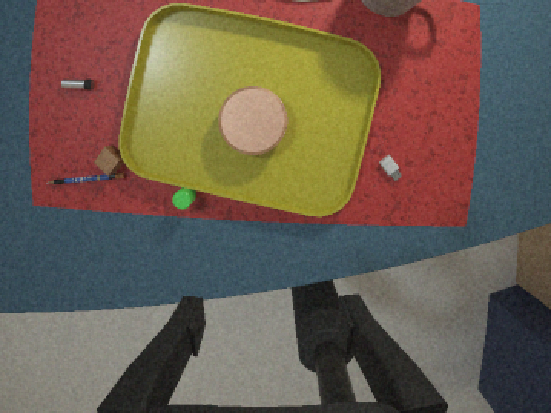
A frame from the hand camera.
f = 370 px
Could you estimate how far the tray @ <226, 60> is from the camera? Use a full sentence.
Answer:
The image puts the tray @ <226, 60> at a depth of 44.4 centimetres.
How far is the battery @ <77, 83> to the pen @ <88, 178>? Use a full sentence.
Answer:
The segment joining the battery @ <77, 83> and the pen @ <88, 178> has a length of 13.7 centimetres.
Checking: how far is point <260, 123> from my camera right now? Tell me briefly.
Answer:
Point <260, 123> has a depth from the camera of 43.1 centimetres.
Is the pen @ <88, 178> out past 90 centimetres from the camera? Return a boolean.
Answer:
False
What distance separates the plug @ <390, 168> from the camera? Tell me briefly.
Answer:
Measured from the camera, the plug @ <390, 168> is 47.5 centimetres away.
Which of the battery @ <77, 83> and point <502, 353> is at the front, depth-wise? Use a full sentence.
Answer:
The nearer to the camera, of the battery @ <77, 83> and point <502, 353>, is the battery @ <77, 83>.
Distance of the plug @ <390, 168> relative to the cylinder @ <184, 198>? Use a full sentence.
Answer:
Measured in 3D, the distance from the cylinder @ <184, 198> to the plug @ <390, 168> is 27.4 centimetres.
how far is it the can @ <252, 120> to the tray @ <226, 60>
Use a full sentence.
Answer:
Going straight from the can @ <252, 120> to the tray @ <226, 60> covers 9.4 centimetres.
